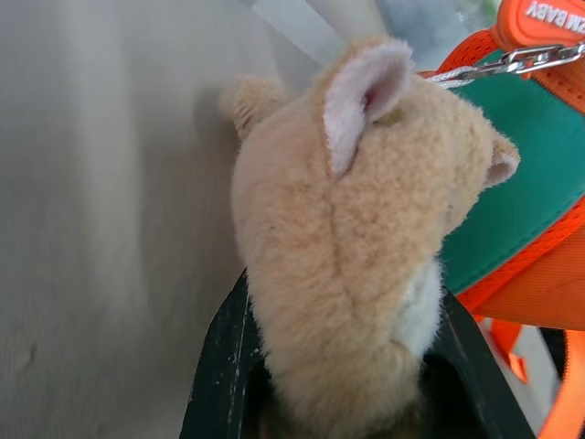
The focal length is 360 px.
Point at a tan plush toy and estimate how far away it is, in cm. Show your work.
Location: (348, 266)
Edges: (343, 54), (419, 372)
Apparent size = √((419 - 343)² + (372 - 54)²) = 327 px
True size ≈ 5.1 cm
Distance from the camera = focal length × true size / apparent size = 360 × 5.1 / 327 = 5.6 cm
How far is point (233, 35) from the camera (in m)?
0.160
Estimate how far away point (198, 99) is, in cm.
12.5
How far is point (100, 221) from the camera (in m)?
0.085
